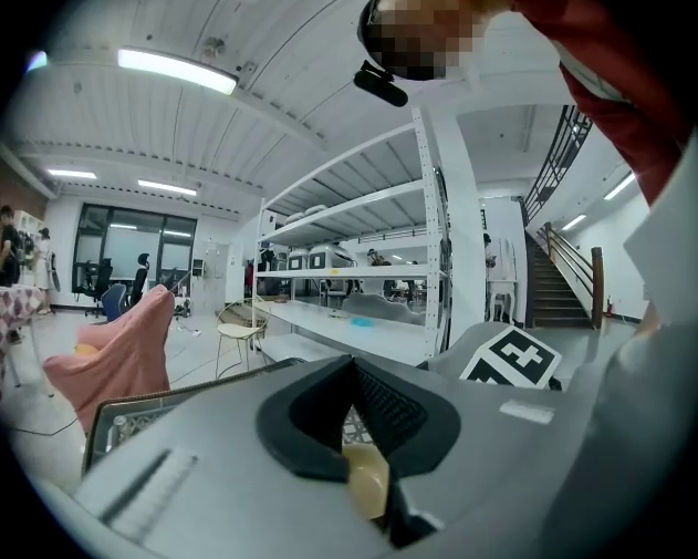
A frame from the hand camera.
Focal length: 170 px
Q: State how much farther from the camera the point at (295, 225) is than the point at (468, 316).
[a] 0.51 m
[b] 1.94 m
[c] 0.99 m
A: a
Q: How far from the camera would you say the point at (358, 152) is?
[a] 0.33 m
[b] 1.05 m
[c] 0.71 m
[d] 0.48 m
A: b
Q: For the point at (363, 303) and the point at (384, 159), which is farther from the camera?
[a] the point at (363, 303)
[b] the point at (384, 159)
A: a
